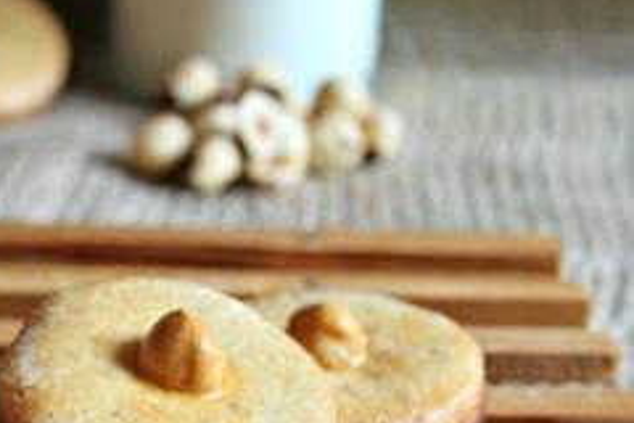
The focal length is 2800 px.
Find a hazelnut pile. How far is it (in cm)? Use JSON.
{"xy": [257, 130], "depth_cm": 63.9}
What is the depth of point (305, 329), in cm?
47.2
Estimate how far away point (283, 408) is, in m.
0.443
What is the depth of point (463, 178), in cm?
65.5
